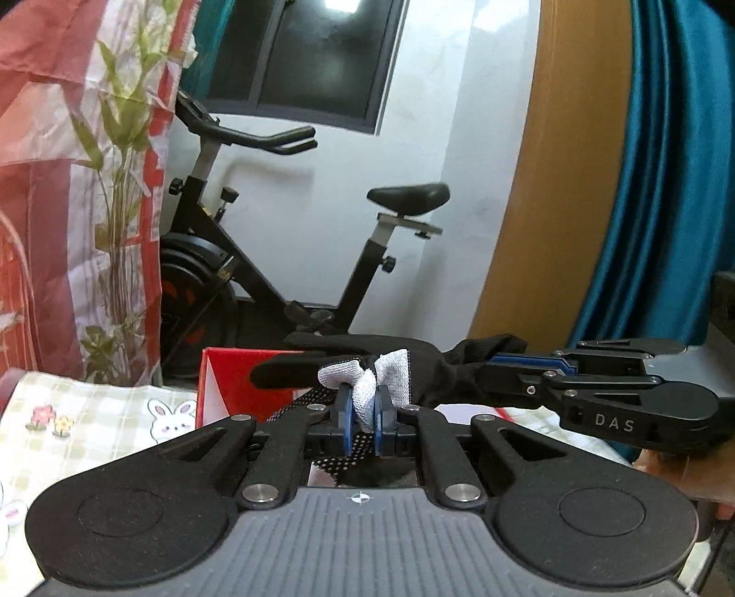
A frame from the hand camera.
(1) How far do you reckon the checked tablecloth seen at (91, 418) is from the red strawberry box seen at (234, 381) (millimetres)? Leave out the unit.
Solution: 222
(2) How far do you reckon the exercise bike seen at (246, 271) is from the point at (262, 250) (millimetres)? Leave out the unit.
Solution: 266
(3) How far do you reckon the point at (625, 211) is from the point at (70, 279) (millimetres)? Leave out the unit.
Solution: 1263
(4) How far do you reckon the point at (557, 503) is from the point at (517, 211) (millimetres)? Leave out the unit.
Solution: 784
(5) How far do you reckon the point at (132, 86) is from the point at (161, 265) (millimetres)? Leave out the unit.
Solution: 576
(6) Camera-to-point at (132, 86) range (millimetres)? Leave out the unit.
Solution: 472
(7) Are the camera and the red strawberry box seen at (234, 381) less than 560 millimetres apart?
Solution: Yes.
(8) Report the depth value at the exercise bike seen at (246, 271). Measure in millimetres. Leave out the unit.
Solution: 1007
